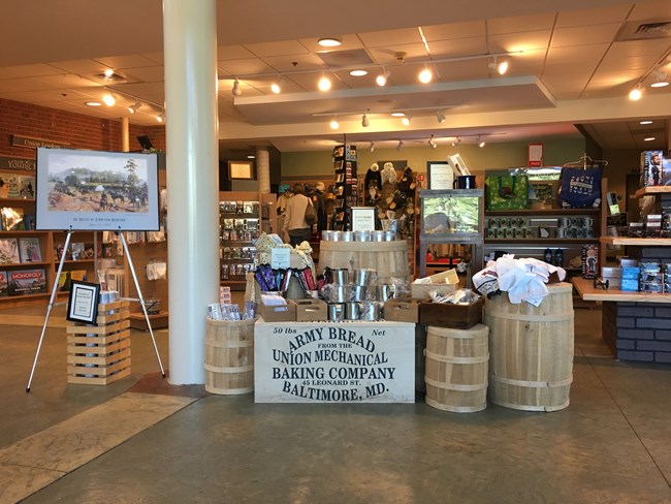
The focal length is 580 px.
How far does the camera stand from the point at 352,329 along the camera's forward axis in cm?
379

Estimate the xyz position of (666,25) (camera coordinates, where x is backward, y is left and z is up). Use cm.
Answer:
(-595, -339, 232)

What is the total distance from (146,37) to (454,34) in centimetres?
320

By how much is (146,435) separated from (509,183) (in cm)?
671

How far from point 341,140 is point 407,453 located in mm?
9445

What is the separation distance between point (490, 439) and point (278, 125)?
27.8 feet

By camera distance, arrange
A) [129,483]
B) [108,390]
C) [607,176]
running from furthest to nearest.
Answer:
[607,176] → [108,390] → [129,483]

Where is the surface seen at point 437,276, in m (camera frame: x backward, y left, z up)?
(-4.54, -0.80, -0.19)

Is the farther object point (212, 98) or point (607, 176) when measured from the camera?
point (607, 176)

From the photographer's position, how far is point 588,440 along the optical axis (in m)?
3.22

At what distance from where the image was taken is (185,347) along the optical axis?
14.0 ft

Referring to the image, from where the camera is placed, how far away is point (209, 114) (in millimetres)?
4289

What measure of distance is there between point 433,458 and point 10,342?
192 inches

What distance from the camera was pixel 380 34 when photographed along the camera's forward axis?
6.25 metres

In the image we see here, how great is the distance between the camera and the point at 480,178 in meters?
11.0

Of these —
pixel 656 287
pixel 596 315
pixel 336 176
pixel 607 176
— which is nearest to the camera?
pixel 656 287

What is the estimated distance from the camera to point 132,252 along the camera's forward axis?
6570 mm

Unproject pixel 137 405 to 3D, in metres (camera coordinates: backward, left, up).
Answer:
(-3.83, 1.30, -1.01)

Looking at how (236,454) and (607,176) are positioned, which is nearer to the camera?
(236,454)

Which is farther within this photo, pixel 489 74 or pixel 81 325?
pixel 489 74

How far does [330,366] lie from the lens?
3.80 m

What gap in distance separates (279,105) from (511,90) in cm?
350

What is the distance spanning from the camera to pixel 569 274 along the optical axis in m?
8.73
